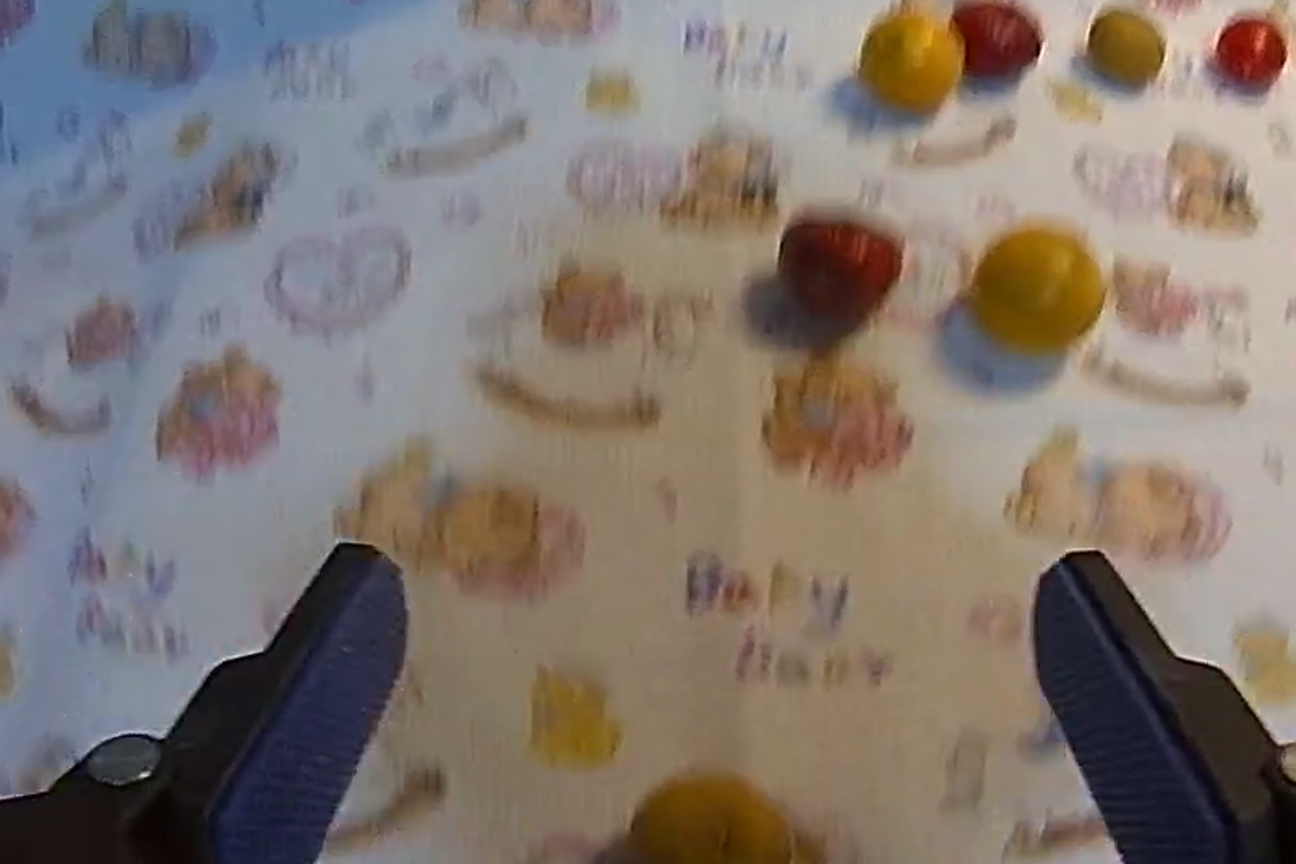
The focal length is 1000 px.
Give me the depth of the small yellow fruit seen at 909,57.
roughly 24.9 cm
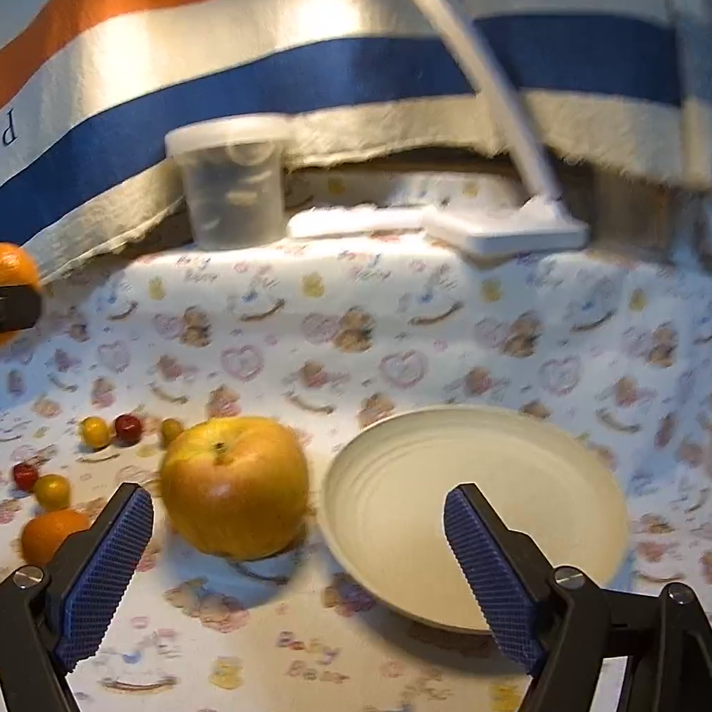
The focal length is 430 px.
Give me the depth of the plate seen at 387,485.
roughly 27.9 cm
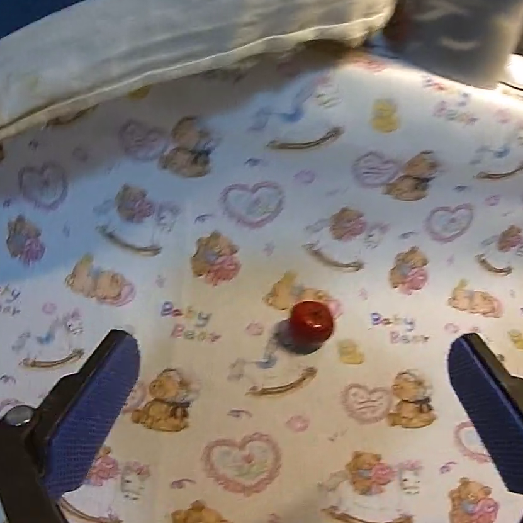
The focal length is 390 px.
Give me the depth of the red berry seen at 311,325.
roughly 20.8 cm
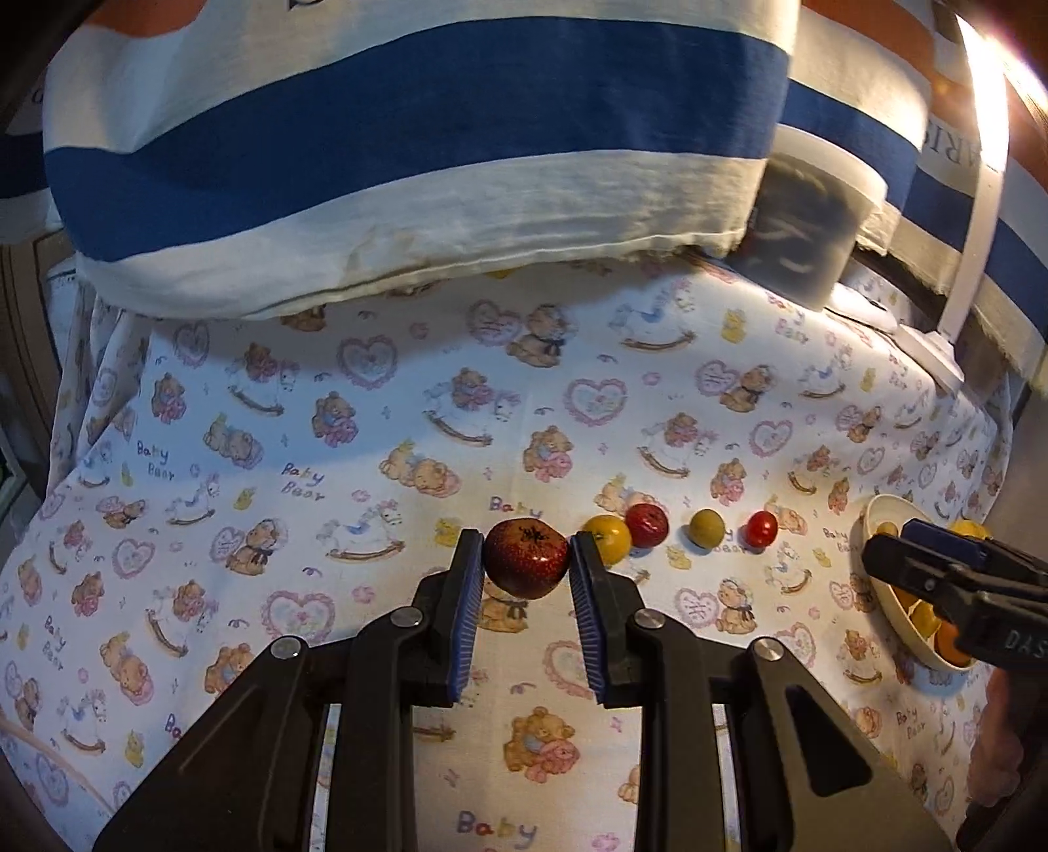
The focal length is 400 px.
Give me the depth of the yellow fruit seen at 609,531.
roughly 19.5 cm
